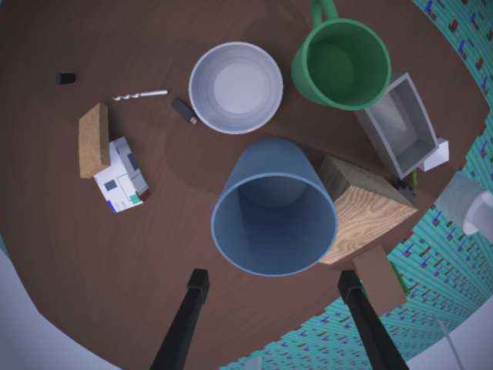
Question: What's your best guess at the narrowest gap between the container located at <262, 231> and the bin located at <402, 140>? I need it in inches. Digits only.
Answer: 2.8

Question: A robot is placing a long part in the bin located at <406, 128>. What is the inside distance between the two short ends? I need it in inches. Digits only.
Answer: 3.3

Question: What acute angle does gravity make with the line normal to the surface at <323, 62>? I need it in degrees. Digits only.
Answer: 0

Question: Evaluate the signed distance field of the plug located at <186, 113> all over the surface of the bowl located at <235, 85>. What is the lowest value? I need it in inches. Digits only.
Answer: 0.8

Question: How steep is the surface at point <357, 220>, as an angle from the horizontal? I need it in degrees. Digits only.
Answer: 29

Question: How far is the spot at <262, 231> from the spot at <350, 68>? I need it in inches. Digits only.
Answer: 7.6

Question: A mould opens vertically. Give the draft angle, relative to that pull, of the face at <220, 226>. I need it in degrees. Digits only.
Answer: 1

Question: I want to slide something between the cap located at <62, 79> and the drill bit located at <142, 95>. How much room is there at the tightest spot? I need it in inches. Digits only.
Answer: 3.4

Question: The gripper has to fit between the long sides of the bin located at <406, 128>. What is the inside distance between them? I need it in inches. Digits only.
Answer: 2.1

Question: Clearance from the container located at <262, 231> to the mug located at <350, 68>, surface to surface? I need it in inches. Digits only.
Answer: 1.9

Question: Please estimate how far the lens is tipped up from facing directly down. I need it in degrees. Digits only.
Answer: 25

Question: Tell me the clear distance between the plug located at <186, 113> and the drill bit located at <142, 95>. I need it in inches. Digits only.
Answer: 0.4

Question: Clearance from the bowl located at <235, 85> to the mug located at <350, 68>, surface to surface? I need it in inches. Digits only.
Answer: 0.5

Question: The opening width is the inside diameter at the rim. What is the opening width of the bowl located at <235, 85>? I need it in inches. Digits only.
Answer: 3.1

